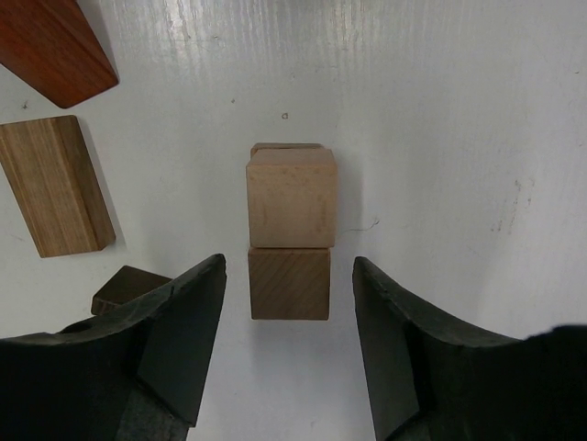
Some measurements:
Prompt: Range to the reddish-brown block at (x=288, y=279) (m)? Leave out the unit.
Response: 0.131

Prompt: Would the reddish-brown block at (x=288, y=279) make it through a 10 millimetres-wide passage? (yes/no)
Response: no

